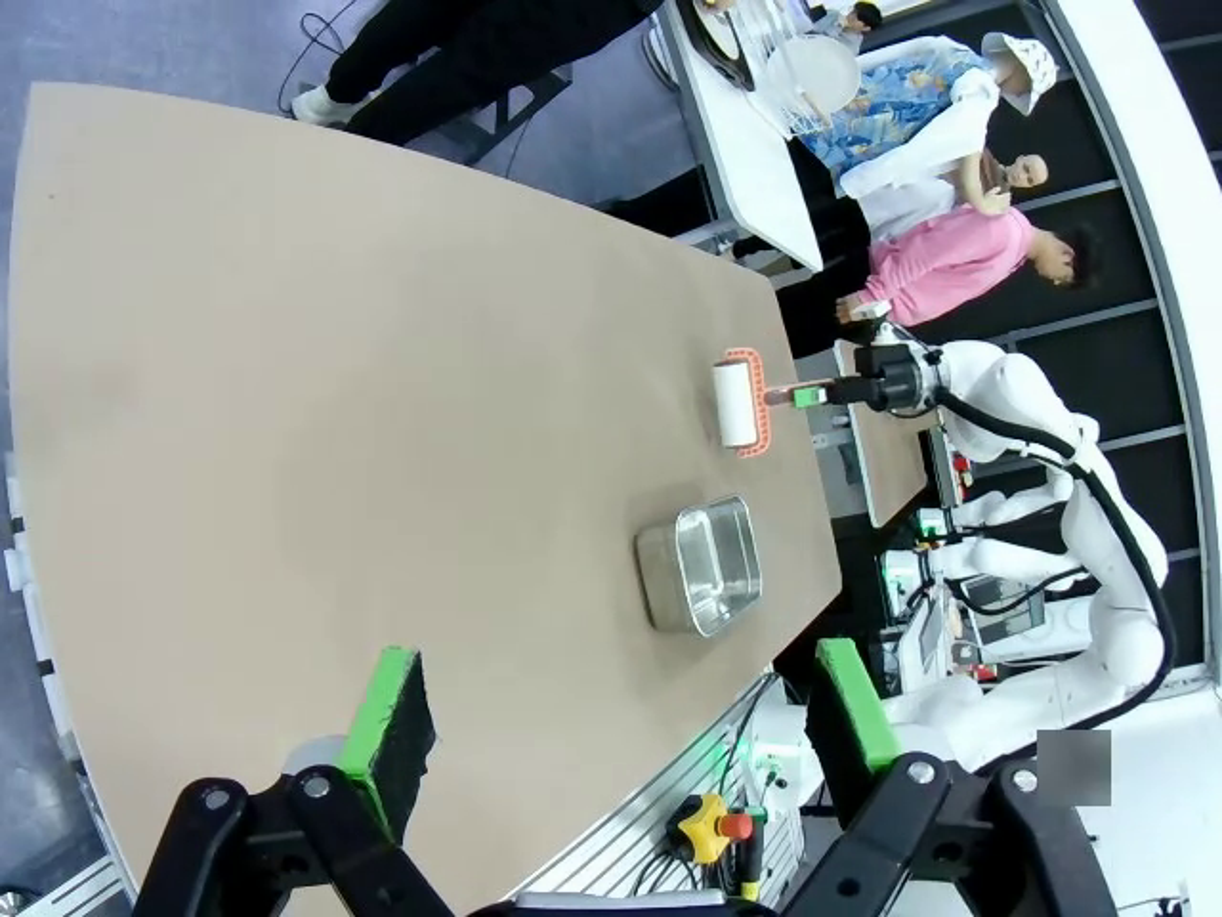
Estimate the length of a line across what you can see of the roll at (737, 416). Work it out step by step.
Real size ≈ 10.5 cm
Edges: (730, 361), (741, 447)
Size in the image = sqrt((741 - 730)^2 + (447 - 361)^2) = 87 px
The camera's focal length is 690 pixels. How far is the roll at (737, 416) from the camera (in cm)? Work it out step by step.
Depth = focal length * real size / size in the image = 690 * 10.5 / 87 = 83.3 cm
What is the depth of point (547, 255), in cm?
66.6
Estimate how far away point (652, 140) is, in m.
3.020
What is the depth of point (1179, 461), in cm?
318.4
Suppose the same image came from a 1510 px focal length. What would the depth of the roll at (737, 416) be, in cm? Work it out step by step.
Depth = focal length * real size / size in the image = 1510 * 10.5 / 87 = 182.2 cm
